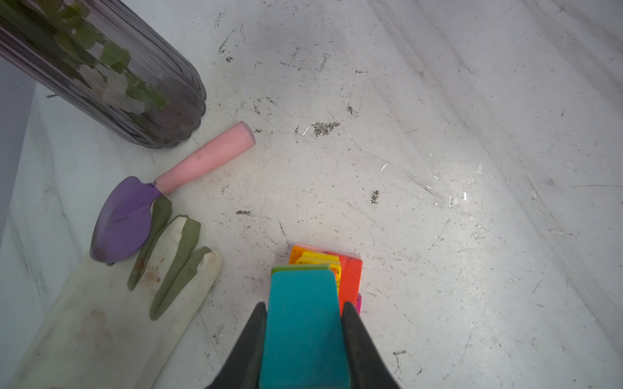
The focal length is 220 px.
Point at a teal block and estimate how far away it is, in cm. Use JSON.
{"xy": [297, 318], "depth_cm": 8.2}
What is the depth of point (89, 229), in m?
0.244
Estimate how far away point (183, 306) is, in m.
0.206
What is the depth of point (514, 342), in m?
0.177
